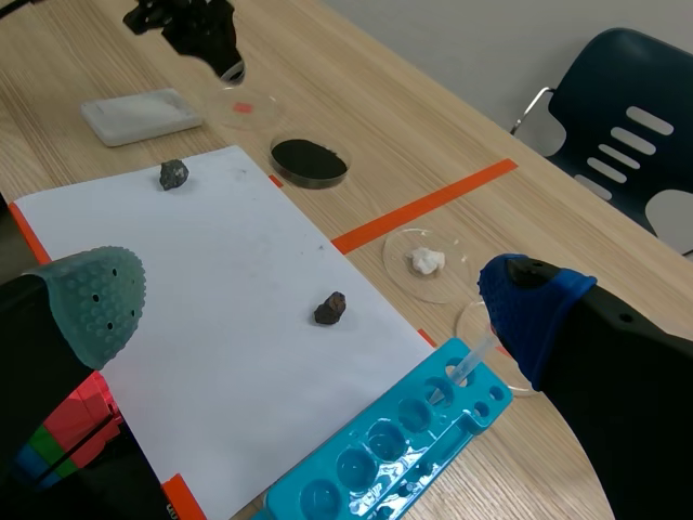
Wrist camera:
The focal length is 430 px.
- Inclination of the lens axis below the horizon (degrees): 48
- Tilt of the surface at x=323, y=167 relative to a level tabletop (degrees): 1
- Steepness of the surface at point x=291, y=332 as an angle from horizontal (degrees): 1
